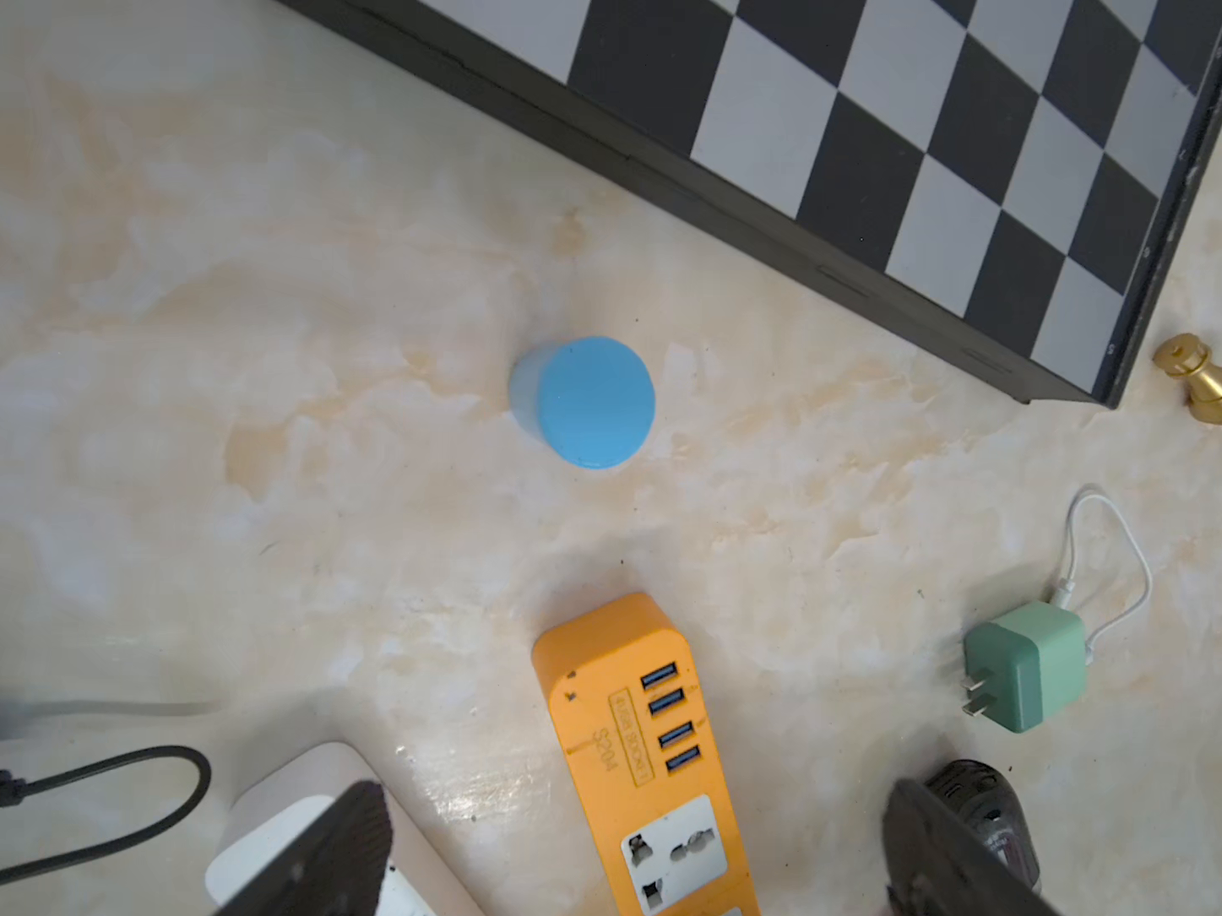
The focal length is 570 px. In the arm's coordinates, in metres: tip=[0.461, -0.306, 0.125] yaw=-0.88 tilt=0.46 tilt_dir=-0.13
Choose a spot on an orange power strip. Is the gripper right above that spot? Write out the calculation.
Orange power strip: at (615, 666)
Where the gripper would land: (530, 598)
Gap right in the picture ~ 0.021 m
Gap up in the picture ~ -0.014 m
Picture right, in the arm's axes = (cos(yaw), sin(yaw)) = (cos(-0.88), sin(-0.88)) = (0.637, -0.771)
Picture up, in the arm's axes = (-sin(yaw), cos(yaw)) = (0.771, 0.637)
Move = gap right * picture right + gap up * picture up = 0.021 * (0.637, -0.771) + (-0.014) * (0.771, 0.637) = (0.003, -0.025) m
New position = tip + move = (0.461, -0.306) + (0.003, -0.025) = (0.464, -0.331) m
Length of the move = sqrt(0.003**2 + (-0.025)**2) = 0.025 m
Lined up (within 0.02 m)? 0.025 >= 0.02, so no
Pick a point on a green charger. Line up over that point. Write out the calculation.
Green charger: at (1026, 648)
Where the gripper would land: (530, 598)
Gap right in the picture ~ 0.212 m
Gap up in the picture ~ -0.039 m
Picture right, in the arm's axes = (cos(yaw), sin(yaw)) = (cos(-0.88), sin(-0.88)) = (0.637, -0.771)
Picture up, in the arm's axes = (-sin(yaw), cos(yaw)) = (0.771, 0.637)
Move = gap right * picture right + gap up * picture up = 0.212 * (0.637, -0.771) + (-0.039) * (0.771, 0.637) = (0.105, -0.188) m
New position = tip + move = (0.461, -0.306) + (0.105, -0.188) = (0.566, -0.494) m
Length of the move = sqrt(0.105**2 + (-0.188)**2) = 0.215 m
Lined up to begin with (within 0.02 m)? 0.215 >= 0.02, so no
